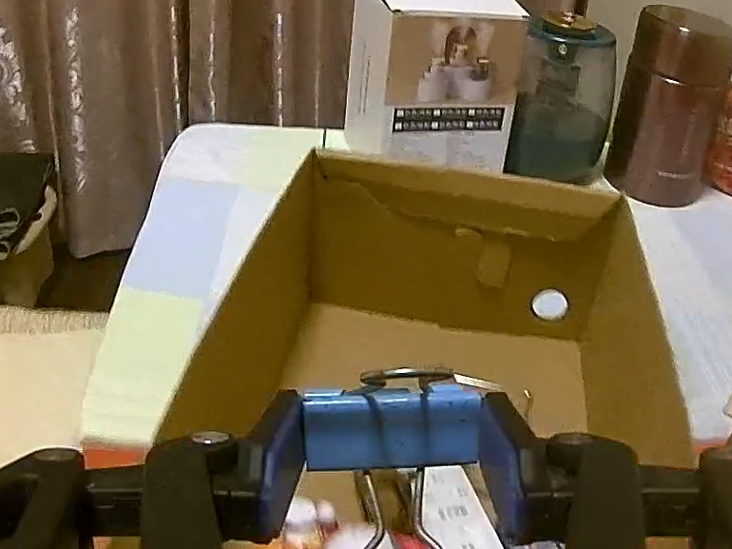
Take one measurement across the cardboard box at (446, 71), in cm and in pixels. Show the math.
Real size ≈ 16.1 cm
Opposite edges: (351, 59), (517, 80)
Size in pixels = √((517 − 351)² + (80 − 59)²) = 167 px
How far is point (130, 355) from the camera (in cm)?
46.8
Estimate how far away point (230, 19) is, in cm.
143.1
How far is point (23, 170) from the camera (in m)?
1.508
